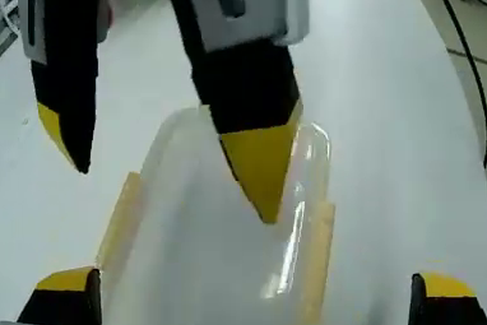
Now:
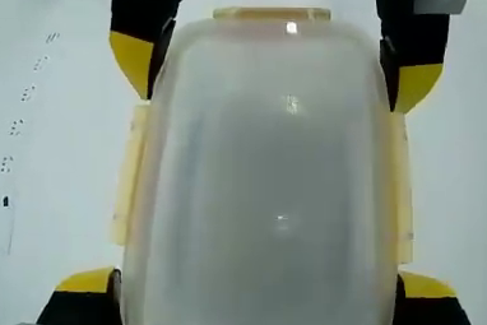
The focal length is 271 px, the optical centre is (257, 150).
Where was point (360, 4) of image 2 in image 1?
hidden
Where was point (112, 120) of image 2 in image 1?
[32, 222]
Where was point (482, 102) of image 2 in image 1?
[352, 305]
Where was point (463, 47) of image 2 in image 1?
[366, 222]
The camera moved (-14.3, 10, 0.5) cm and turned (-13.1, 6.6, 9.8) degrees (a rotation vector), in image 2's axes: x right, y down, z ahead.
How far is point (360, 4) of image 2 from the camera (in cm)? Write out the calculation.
In image 1: hidden, so can't triangulate
Depth ~ 21.9 cm
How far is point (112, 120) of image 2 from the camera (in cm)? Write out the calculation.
In image 1: (32, 222)
Lens distortion: too large to triangulate
Depth ~ 19.6 cm
